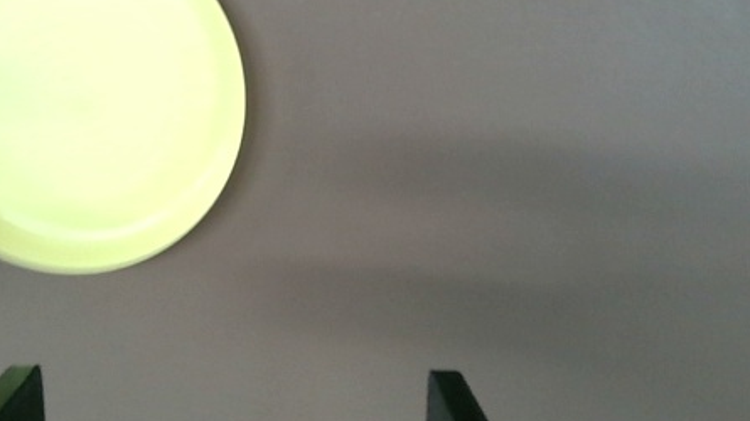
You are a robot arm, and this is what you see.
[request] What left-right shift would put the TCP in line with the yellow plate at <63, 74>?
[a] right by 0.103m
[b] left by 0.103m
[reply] [b]
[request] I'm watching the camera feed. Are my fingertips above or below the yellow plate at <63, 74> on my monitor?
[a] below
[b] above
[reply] [a]
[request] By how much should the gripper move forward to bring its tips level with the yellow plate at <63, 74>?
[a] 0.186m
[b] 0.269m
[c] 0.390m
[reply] [a]
